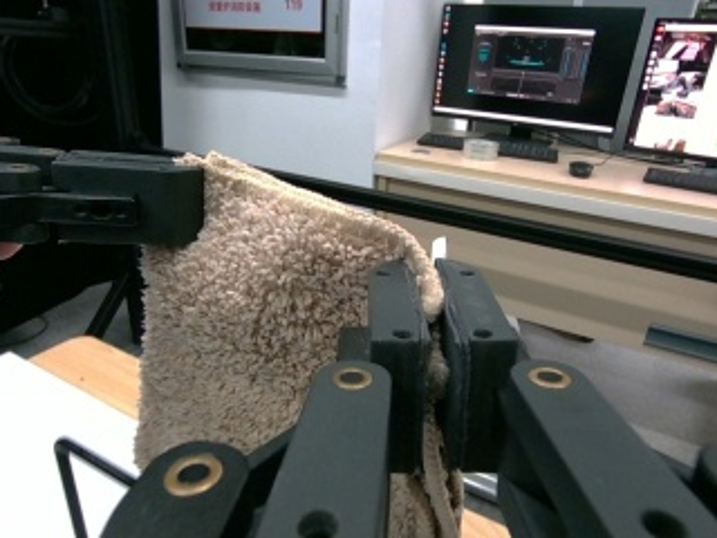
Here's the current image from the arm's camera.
Could you tell me how far apart the spot at pixel column 516, row 391 and the spot at pixel column 603, row 270 really are in centimeters? A rough figure will do.
130 cm.

Based on this photo, what's the distance between the spot at pixel column 34, row 142 and the spot at pixel column 330, row 234 in centimeters? A rough figure will do.
156 cm.

What's the depth of the spot at pixel column 686, row 193 in this frame in centimeters? A rough figure will do.
114 cm.

How much more distant than the spot at pixel column 231, row 350 is the spot at pixel column 34, row 142 in centimeters? A rough figure will do.
121 cm.

Check which of the spot at pixel column 603, row 270 and the spot at pixel column 299, row 135 is farther from the camera.
The spot at pixel column 299, row 135.

